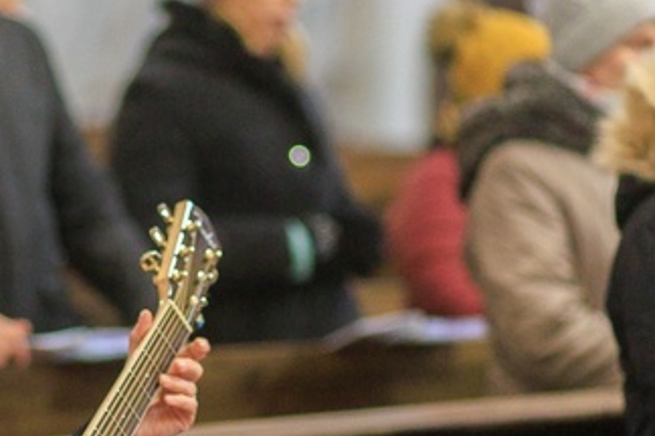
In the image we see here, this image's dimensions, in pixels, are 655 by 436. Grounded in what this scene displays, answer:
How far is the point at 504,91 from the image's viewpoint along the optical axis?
4241 millimetres

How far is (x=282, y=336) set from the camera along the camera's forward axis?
4.80 metres

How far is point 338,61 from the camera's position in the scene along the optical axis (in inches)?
438

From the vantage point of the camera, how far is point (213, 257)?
8.77 feet

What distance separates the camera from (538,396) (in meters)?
4.05

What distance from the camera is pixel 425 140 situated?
36.3 feet

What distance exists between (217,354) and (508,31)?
128cm

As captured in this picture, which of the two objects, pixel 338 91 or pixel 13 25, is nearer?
pixel 13 25

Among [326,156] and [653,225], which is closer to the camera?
[653,225]

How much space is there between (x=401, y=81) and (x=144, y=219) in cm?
675

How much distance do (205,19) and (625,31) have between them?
1.05m

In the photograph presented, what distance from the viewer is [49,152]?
4198 mm

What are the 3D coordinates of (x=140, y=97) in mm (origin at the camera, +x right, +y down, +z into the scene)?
(-427, -275, 4620)

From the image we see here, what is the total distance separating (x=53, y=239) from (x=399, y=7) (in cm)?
715

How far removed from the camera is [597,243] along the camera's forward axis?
4.00 metres

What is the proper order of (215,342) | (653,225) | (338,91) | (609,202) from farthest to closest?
(338,91) → (215,342) → (609,202) → (653,225)

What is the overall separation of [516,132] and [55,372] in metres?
1.04

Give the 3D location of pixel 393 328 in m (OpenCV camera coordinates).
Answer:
(0.15, 0.26, 4.75)

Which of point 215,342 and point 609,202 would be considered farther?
point 215,342

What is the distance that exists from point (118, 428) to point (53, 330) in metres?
1.76

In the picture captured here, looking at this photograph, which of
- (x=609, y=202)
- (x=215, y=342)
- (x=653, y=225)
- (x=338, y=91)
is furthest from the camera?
(x=338, y=91)

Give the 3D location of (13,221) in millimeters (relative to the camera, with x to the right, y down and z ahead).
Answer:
(-629, 5, 4026)

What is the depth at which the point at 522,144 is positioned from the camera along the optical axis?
4.04m
